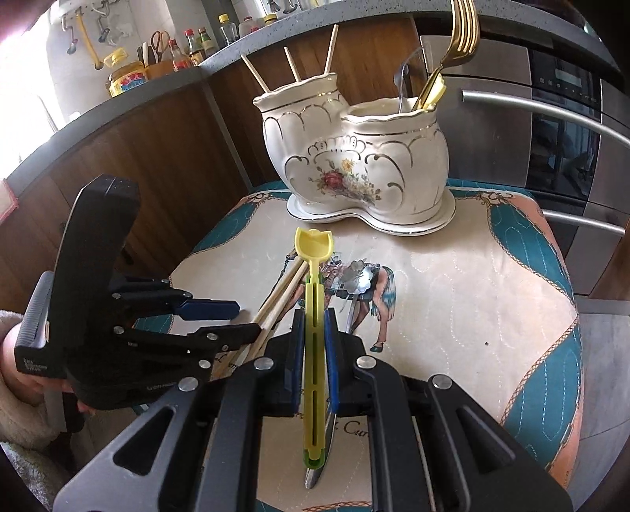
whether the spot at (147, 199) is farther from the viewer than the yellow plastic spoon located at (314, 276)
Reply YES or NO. YES
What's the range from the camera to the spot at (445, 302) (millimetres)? It's 156 millimetres away.
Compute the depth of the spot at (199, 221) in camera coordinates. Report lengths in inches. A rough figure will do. Approximately 20 inches.
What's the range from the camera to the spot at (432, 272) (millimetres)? Around 179 millimetres.
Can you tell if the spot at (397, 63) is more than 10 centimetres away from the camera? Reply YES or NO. YES
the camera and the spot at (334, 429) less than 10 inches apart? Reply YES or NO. YES
